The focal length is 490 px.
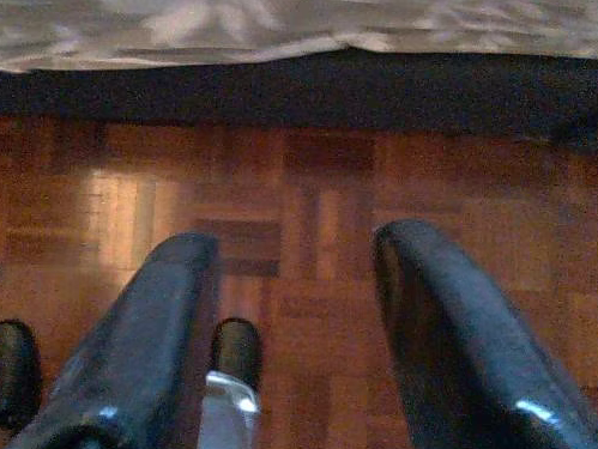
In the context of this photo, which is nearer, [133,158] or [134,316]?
[134,316]

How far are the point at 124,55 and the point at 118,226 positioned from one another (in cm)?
29.2

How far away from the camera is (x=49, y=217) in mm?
647

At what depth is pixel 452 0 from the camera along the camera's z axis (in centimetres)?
36.3

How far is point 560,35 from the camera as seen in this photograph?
1.353 ft

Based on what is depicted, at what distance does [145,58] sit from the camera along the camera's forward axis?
429 mm

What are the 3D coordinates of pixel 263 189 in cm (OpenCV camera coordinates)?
(-5.2, -4.9, 67.4)

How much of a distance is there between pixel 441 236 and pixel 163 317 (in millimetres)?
51

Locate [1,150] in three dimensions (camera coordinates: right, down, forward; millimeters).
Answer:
(-422, -105, 650)

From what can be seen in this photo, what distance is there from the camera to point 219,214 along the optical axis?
0.667m

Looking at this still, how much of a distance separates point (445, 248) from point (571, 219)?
0.737 m

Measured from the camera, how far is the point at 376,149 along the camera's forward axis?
2.276 ft

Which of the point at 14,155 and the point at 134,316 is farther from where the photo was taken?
the point at 14,155

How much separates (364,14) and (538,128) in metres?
0.411

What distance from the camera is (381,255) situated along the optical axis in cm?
9.9

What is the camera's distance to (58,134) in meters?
0.655

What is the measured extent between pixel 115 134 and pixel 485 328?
67.5 centimetres

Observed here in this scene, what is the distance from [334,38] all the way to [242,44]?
0.262ft

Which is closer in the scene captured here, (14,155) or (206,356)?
(206,356)

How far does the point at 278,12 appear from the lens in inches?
14.50

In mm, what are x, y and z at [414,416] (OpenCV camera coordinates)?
(19, 32, 81)
